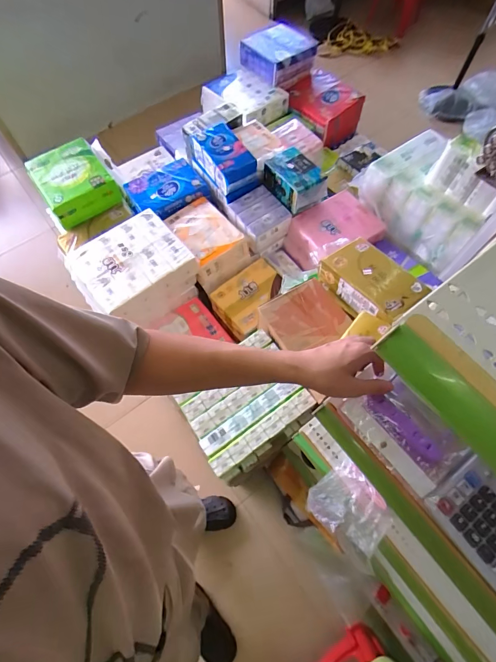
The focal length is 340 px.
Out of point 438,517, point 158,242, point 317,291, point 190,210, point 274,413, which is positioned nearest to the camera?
point 438,517

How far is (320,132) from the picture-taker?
1.81 metres

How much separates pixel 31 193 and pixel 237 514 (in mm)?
2433

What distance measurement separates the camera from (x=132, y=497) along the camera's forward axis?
377 millimetres

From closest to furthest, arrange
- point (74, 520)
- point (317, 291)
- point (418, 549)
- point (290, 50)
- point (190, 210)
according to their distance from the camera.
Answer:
1. point (74, 520)
2. point (418, 549)
3. point (317, 291)
4. point (190, 210)
5. point (290, 50)

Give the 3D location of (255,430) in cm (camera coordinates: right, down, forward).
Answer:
(2.1, 26.5, 90.7)

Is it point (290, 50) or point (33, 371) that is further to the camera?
point (290, 50)

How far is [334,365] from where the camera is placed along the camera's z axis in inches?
17.06

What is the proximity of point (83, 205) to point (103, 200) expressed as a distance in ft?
0.30

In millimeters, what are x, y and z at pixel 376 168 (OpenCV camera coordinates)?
(469, -592, 1241)

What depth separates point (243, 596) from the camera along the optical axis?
4.353 ft

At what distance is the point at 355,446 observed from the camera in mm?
486

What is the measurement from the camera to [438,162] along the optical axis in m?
1.17

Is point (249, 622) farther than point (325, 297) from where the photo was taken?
Yes

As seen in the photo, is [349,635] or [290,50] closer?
[349,635]

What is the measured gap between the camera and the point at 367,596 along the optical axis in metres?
1.14

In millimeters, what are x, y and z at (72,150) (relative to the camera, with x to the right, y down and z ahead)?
(-763, -785, 1480)

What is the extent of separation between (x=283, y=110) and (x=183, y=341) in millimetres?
1763

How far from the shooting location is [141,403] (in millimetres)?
1623

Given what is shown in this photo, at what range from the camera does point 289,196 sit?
1.26m

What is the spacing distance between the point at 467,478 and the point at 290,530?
41.09 inches

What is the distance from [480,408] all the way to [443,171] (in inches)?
47.93

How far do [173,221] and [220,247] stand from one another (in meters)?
0.25
